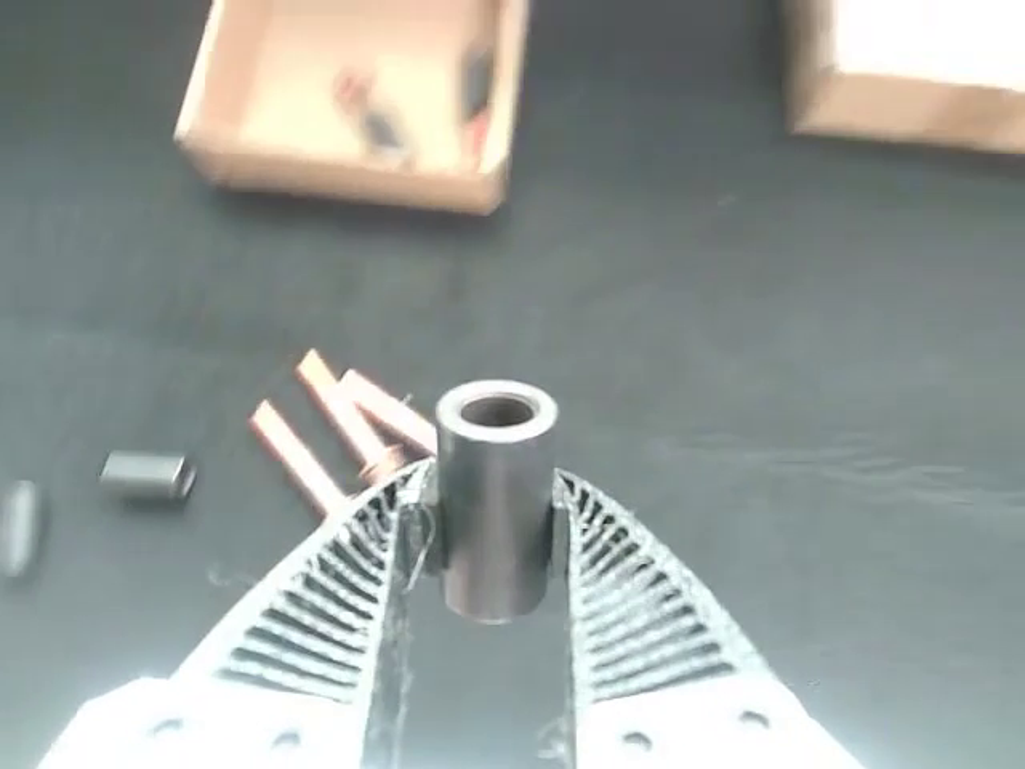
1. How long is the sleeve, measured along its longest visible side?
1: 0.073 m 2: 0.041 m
2
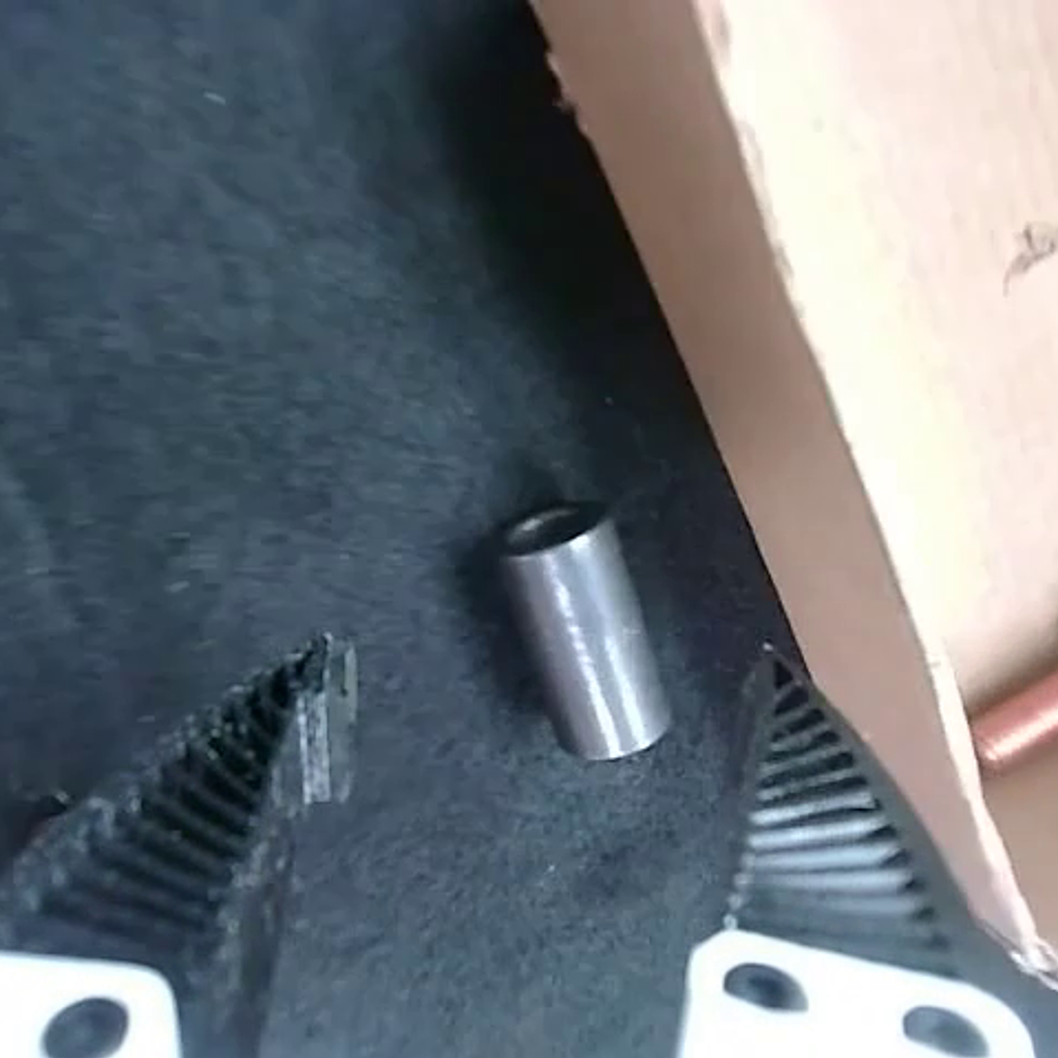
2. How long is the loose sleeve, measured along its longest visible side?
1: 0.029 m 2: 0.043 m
2
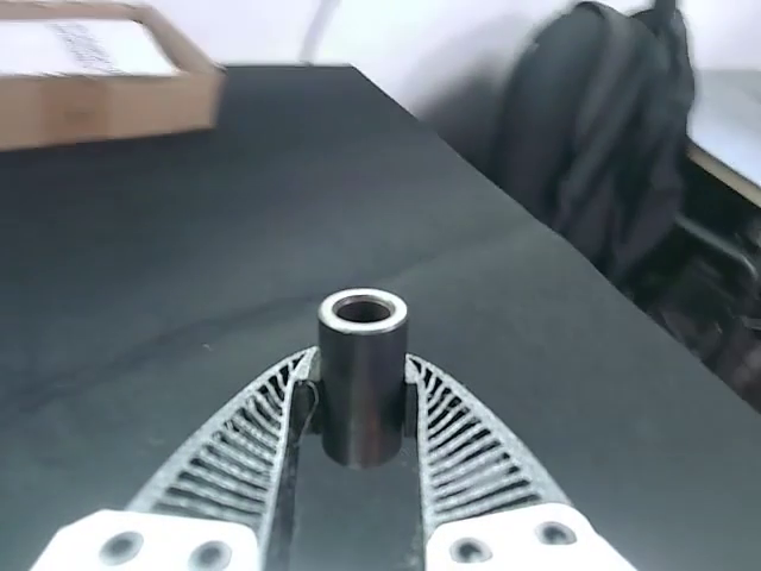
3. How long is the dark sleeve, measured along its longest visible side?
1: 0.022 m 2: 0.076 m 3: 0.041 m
3
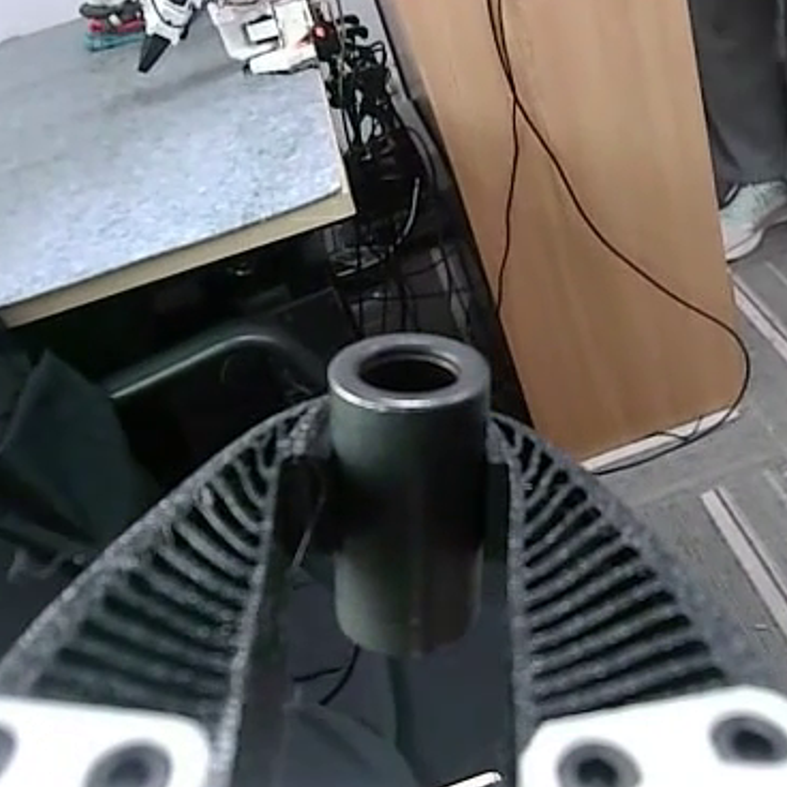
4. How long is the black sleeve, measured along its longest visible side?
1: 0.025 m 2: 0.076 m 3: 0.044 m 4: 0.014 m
3
